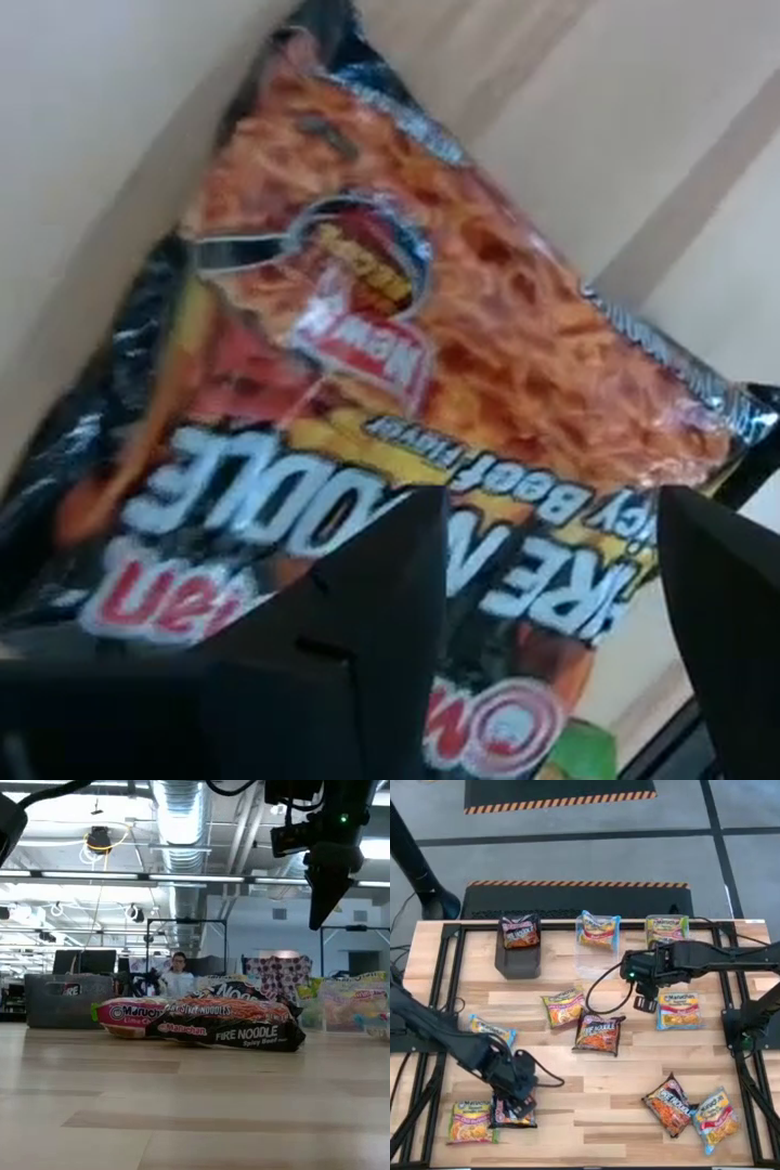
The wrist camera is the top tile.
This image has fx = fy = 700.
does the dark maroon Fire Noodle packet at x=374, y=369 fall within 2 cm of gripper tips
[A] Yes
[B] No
[B]
